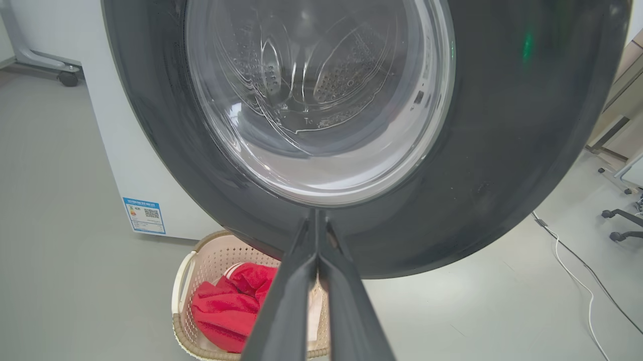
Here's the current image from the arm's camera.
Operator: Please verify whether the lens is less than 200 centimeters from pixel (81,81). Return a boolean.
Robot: true
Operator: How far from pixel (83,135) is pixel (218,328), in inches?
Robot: 24.8 inches
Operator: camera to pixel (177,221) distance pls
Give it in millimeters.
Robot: 435 millimeters
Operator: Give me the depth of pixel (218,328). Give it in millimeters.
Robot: 355 millimeters
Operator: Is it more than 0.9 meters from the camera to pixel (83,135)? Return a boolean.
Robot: false
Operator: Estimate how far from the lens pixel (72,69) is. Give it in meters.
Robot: 0.721 meters
